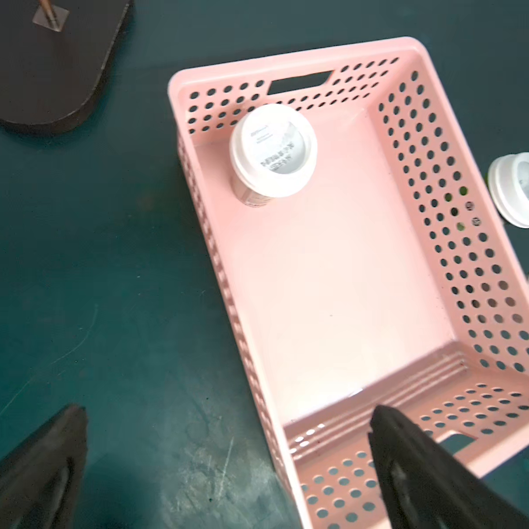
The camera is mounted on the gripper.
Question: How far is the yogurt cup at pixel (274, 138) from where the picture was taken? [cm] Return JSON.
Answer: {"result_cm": 23.9}

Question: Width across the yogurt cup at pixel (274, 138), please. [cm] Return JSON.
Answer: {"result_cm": 6.9}

